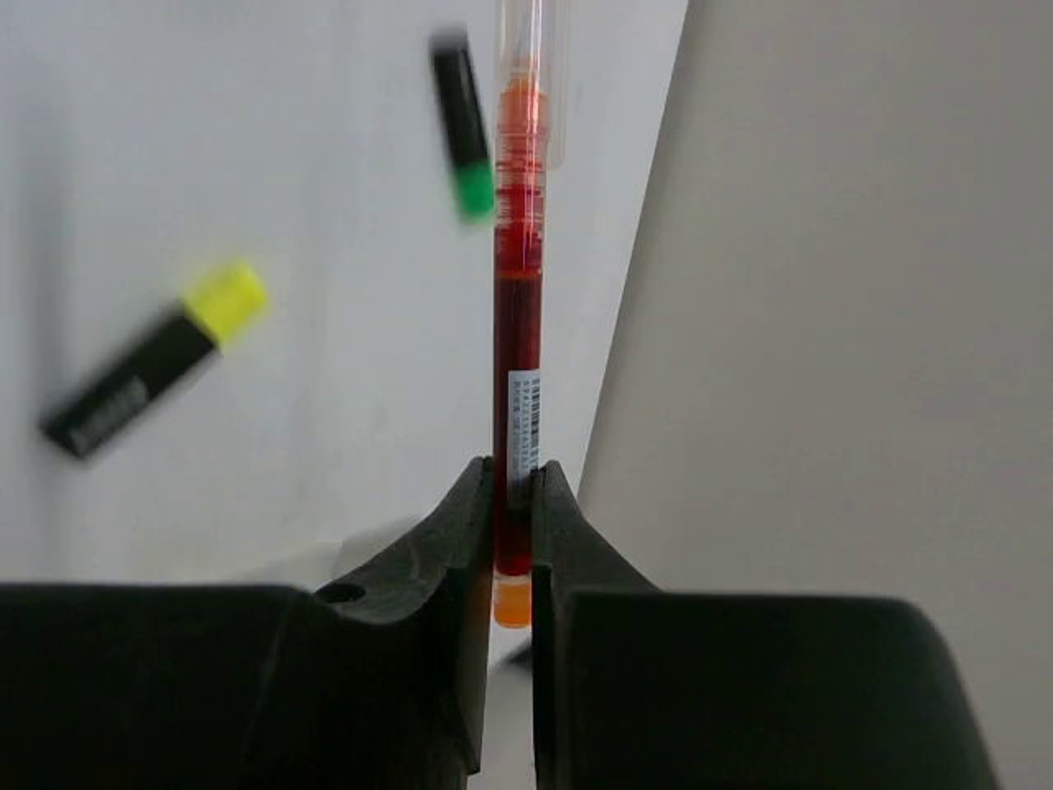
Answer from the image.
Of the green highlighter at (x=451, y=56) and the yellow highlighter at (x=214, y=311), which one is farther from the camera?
green highlighter

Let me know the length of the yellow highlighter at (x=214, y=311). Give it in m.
0.105

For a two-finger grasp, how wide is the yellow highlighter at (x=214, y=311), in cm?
2.2

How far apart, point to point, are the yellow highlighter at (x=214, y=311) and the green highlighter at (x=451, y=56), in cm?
19.1

